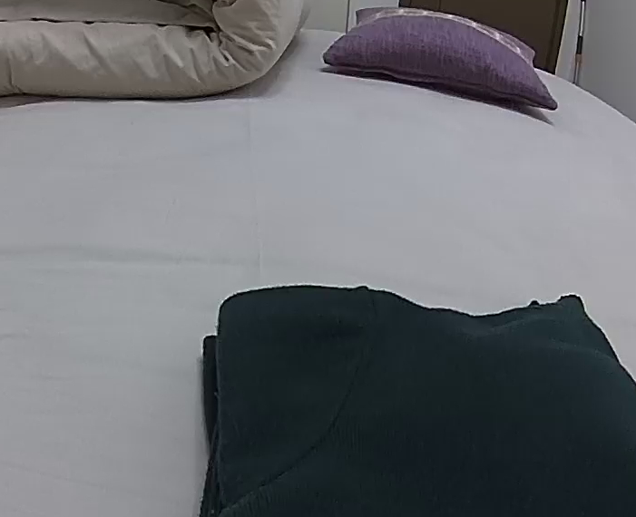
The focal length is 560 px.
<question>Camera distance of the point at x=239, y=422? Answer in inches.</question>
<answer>9</answer>
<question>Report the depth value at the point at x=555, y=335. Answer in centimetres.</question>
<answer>33</answer>
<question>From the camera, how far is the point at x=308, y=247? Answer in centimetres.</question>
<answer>43</answer>
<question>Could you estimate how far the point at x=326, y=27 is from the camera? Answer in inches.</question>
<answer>86</answer>
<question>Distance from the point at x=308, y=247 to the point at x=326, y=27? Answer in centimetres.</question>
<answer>201</answer>
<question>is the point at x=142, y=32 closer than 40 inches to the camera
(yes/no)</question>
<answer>Yes</answer>
